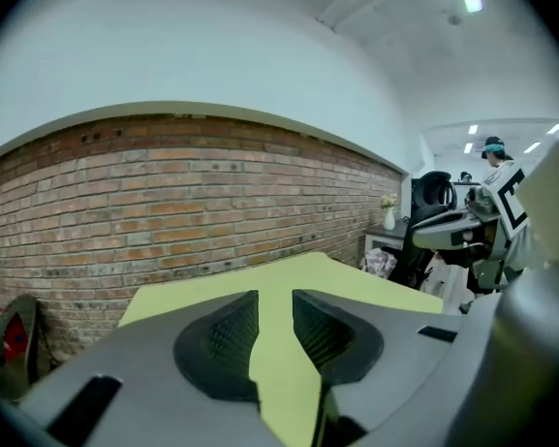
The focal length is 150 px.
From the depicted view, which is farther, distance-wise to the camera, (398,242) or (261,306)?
(398,242)

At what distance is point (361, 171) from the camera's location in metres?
1.19

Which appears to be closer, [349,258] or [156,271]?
[156,271]

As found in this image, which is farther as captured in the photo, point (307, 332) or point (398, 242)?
point (398, 242)

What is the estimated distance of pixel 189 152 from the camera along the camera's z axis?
527 millimetres

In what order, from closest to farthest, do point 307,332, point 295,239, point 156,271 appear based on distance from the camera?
1. point 307,332
2. point 156,271
3. point 295,239

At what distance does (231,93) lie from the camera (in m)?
0.45

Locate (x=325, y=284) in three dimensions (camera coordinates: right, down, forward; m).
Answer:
(0.154, 0.207, 0.465)

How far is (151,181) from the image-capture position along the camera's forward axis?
464mm

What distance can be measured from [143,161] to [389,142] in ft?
6.62

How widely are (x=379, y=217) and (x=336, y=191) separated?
0.84 meters

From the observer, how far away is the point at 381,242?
109.4cm

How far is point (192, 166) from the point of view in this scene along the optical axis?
0.54 metres

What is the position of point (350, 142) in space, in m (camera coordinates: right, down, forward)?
(0.490, -0.556, 0.874)

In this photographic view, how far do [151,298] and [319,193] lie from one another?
38.94 inches

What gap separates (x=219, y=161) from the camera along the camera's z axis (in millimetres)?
600

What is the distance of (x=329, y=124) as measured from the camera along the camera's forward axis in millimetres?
748

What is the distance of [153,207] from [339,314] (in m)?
0.69

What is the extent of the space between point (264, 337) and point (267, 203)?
59.7 centimetres

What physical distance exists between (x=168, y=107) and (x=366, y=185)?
1.53m

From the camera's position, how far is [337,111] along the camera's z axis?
30.46 inches

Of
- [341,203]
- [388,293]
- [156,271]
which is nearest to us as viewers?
[388,293]

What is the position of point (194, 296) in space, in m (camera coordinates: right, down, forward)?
(-0.262, 0.228, 0.387)
